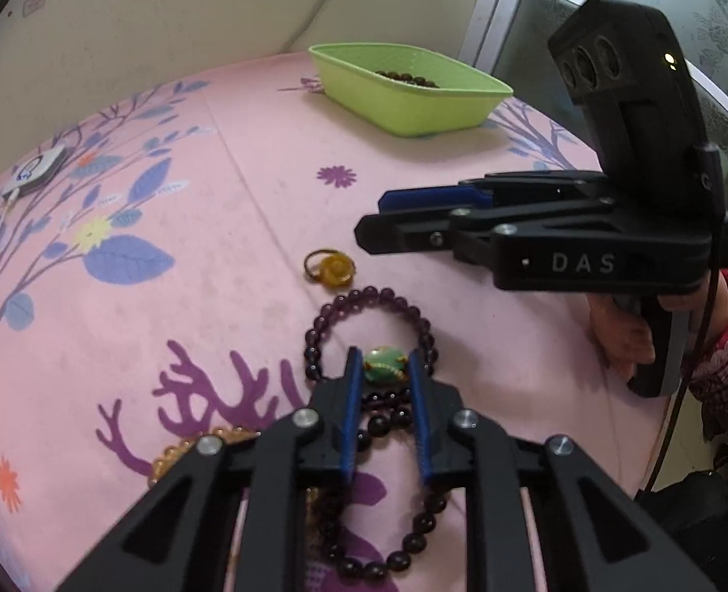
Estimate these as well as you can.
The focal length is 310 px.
Quick one: pixel (454, 469) nearer the lens than pixel (252, 120)?
A. No
B. Yes
=> B
How far off is pixel (298, 464) from whoever took this picture?
A. 3.4 cm
B. 13.7 cm
C. 6.8 cm
=> C
How far does pixel (473, 64) sit from pixel (464, 136)?
A. 73.1 cm
B. 44.2 cm
=> B
